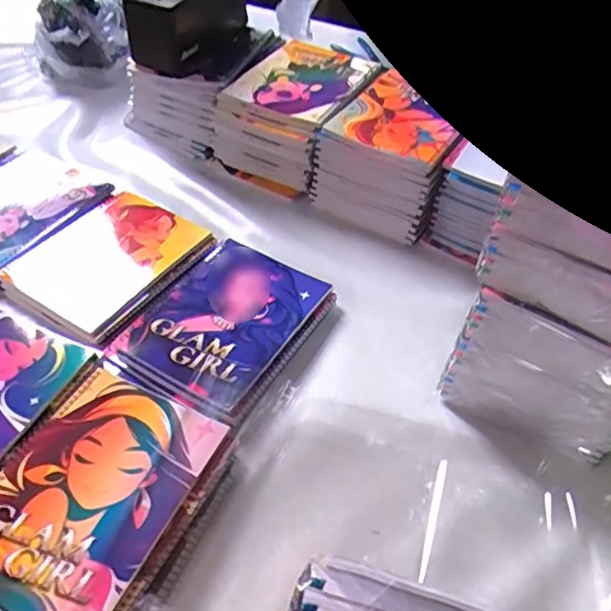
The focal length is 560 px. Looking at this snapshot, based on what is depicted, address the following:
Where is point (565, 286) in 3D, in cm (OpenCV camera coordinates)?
(19.1, -1.4, 41.0)

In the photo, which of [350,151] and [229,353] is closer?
[229,353]

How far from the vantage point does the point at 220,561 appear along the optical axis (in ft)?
1.49

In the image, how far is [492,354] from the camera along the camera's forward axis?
48.2cm

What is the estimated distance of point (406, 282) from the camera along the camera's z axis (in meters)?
0.69

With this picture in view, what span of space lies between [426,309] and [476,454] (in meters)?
0.19

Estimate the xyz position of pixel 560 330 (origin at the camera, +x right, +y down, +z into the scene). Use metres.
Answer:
(0.197, 0.019, 0.432)

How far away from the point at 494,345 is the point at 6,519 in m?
0.42

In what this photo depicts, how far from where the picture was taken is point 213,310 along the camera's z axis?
60.2 centimetres

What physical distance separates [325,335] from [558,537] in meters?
0.28

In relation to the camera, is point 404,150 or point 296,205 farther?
point 296,205

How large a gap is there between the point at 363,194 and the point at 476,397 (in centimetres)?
29.4

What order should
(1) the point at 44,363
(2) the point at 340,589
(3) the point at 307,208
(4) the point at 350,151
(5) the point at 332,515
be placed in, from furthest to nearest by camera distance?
1. (3) the point at 307,208
2. (4) the point at 350,151
3. (1) the point at 44,363
4. (5) the point at 332,515
5. (2) the point at 340,589

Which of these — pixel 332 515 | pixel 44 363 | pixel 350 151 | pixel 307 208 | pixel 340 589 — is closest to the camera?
pixel 340 589

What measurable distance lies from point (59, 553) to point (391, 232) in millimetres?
497

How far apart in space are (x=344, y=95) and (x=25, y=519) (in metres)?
0.60

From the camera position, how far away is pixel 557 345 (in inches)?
17.39

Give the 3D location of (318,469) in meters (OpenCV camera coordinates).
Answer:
(0.012, 0.149, 0.506)

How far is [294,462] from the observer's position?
506mm

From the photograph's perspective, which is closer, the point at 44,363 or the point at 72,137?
the point at 44,363

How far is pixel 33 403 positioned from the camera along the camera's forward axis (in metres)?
0.51

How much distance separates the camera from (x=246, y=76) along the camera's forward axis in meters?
0.75

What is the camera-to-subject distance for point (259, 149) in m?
0.74
